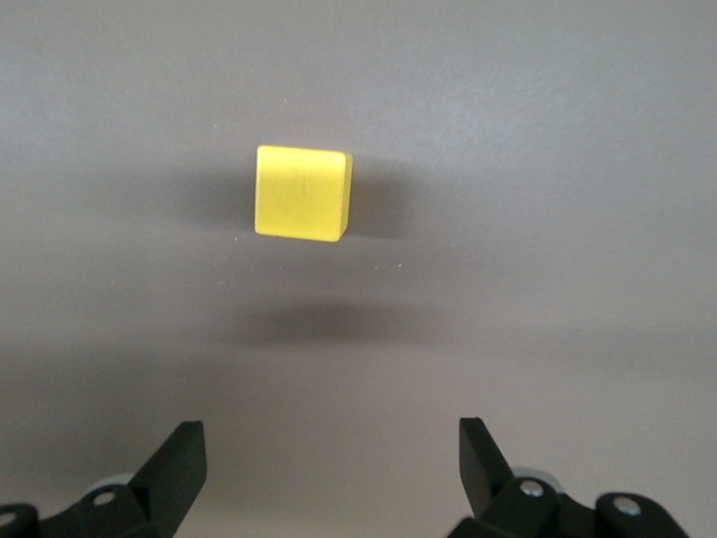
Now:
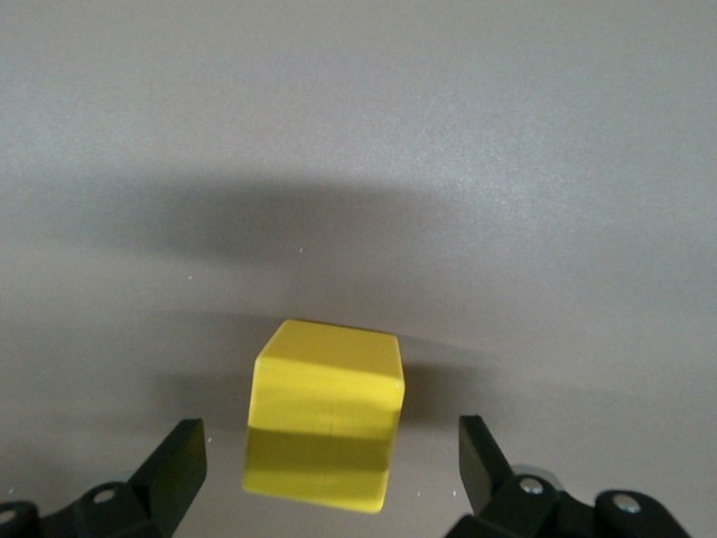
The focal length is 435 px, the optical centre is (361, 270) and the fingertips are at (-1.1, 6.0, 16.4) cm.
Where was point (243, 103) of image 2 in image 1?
out of view
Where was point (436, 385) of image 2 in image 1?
[385, 195]
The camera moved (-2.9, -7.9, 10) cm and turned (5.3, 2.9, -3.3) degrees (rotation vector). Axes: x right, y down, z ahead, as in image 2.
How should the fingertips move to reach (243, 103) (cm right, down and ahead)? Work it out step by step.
Match in image 1: out of view, so can't triangulate
Estimated depth ≈ 17.4 cm
Right of the camera = (x − centre x) × depth / focal length = (243 − 361) × 17.4 / 435 = -4.7 cm
Down from the camera = (y − centre y) × depth / focal length = (103 − 270) × 17.4 / 435 = -6.7 cm
Offset = (right, down, depth) − fingertips = (-4.7, -6.7, 17.4) − (-1.1, 6.0, 16.4) = (-3.6, -12.7, 1.0) cm
Between the fingers? no
